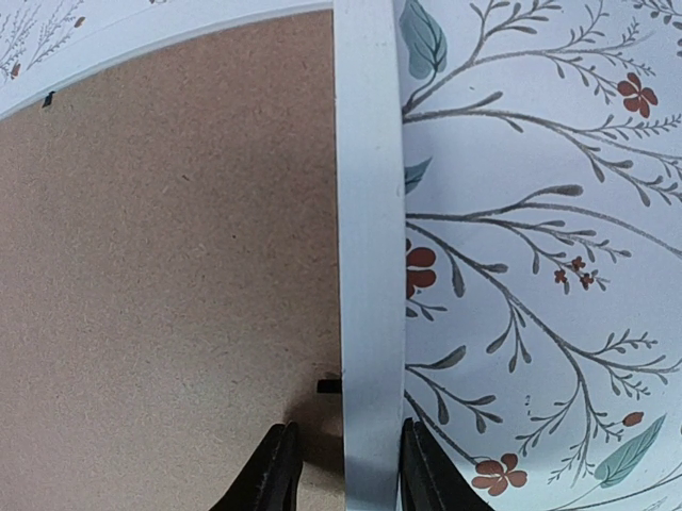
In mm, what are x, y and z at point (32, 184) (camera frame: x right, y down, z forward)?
(-125, -28, 108)

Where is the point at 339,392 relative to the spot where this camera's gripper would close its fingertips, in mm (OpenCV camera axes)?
(-2, -14, 3)

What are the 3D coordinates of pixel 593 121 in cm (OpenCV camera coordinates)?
(7.1, -3.7, 8.1)

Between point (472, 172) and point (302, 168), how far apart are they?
4.5 centimetres

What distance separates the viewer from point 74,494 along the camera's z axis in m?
0.128

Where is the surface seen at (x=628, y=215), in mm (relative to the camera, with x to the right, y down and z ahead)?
(82, -11, 82)

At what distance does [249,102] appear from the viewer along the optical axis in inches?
3.67

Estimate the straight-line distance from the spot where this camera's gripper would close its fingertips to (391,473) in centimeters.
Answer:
2.0

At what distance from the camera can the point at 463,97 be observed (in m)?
0.088

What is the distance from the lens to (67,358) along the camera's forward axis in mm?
113

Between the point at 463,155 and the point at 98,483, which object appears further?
the point at 98,483

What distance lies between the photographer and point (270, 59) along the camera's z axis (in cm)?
9.2

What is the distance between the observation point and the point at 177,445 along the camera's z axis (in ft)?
0.352

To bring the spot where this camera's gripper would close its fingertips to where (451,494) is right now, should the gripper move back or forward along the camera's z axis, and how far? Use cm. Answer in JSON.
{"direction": "back", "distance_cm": 3.5}

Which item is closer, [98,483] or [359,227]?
[359,227]

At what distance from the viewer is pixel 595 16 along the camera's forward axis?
7.7 centimetres

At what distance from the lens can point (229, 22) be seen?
93 millimetres

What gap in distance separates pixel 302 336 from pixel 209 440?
52 millimetres

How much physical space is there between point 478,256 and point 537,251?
0.017 m

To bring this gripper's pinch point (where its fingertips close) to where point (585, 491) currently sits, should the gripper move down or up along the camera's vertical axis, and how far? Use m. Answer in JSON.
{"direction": "down", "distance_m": 0.032}

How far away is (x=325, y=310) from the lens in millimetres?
95

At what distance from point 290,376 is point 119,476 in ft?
0.340

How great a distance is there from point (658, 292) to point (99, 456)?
0.717 feet

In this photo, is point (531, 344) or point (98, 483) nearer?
point (531, 344)

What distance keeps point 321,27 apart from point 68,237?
0.112 meters
